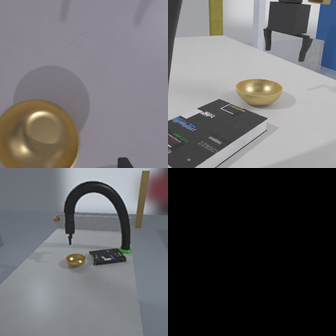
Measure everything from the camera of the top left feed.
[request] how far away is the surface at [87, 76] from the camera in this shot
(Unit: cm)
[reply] 24.9
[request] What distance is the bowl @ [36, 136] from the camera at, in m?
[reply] 0.259
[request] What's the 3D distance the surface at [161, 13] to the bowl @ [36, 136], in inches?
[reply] 10.8
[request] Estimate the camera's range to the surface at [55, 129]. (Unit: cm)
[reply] 25.6
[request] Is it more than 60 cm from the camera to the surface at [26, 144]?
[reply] no
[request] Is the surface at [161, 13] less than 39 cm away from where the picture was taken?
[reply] yes
